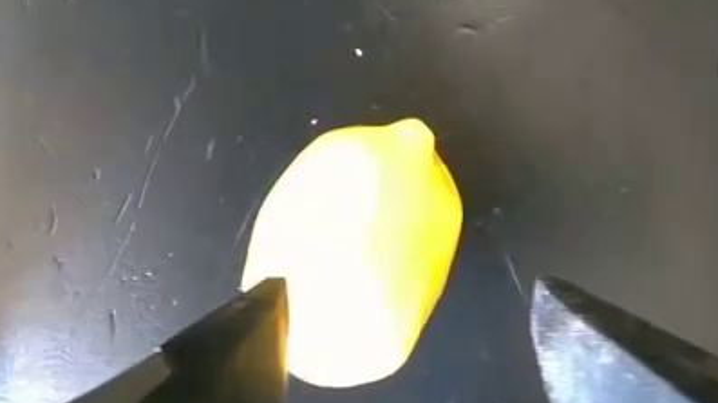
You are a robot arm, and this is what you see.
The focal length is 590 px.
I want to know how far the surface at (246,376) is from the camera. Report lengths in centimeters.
7.7 centimeters
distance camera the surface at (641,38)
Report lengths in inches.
5.9 inches
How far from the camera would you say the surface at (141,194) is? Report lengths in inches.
7.1 inches
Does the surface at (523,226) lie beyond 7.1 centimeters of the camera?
yes
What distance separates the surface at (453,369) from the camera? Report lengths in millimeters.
173 millimeters
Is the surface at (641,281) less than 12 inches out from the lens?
yes
